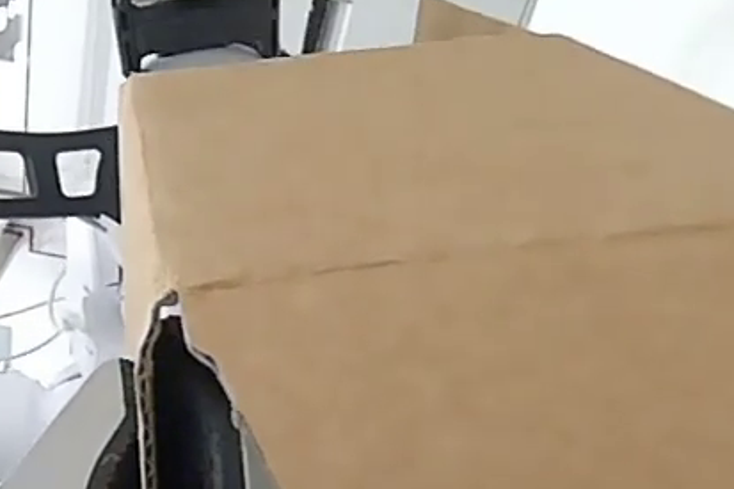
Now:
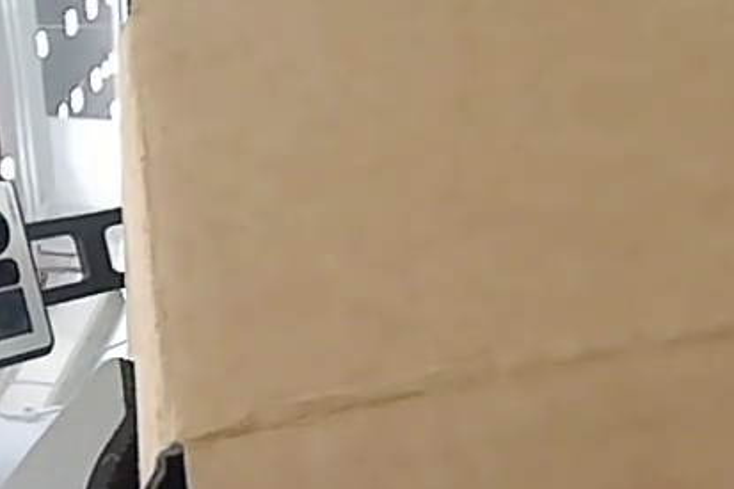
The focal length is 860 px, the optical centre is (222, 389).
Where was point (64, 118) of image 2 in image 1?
out of view
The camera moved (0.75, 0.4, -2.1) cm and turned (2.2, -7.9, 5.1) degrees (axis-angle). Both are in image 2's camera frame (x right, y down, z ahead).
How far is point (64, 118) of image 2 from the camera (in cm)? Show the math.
In image 1: out of view, so can't triangulate
Depth ≈ 790.9 cm
